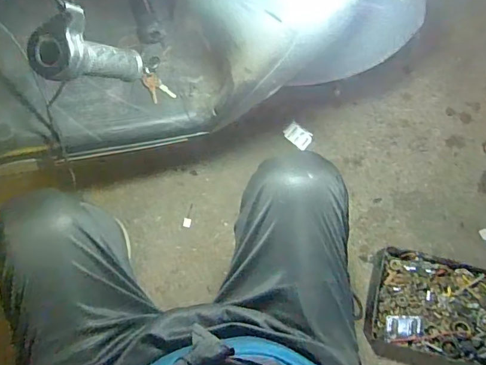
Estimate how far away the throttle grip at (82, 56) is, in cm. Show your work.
Edge pixels: (26, 55), (139, 55)
Physical span ≈ 11.5 cm
Span in pixels = 139 − 26 = 113 px
Focal length ≈ 420 px
Depth = focal length × physical span ÷ span in pixels = 420 × 11.5 ÷ 113 = 42.7 cm
